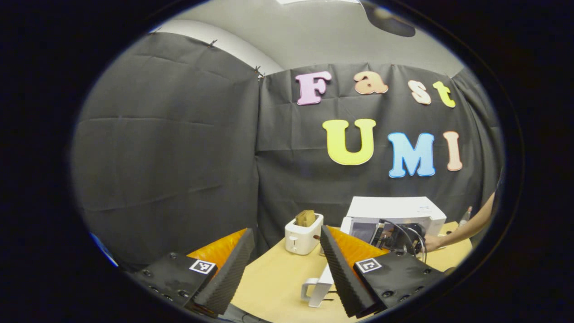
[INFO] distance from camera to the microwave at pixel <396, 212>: 17 inches
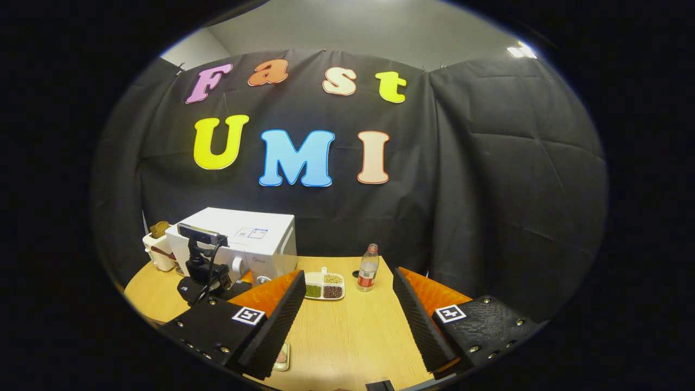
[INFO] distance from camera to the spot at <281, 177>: 29 inches
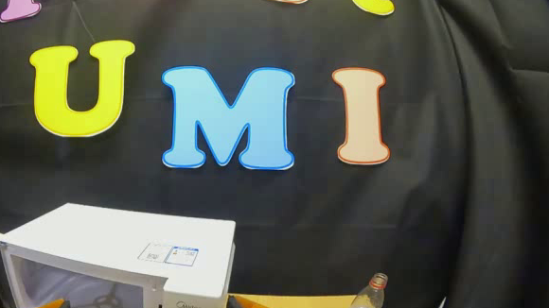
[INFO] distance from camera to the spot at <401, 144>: 34 inches
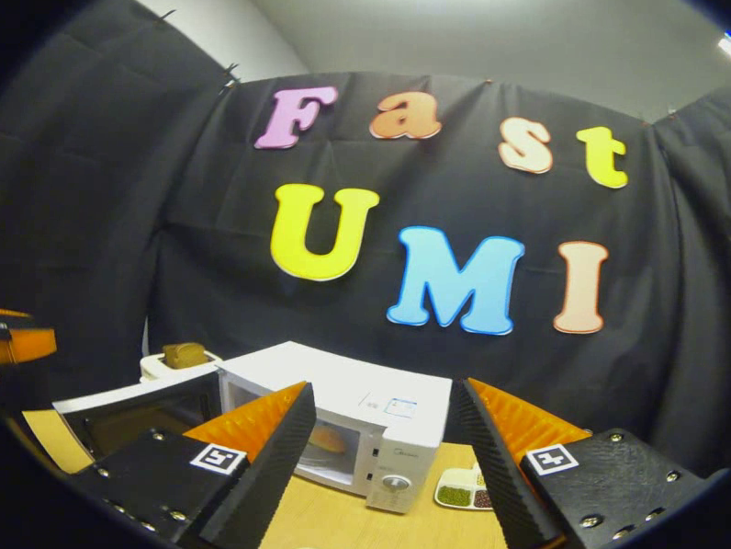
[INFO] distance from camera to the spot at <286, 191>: 33 inches
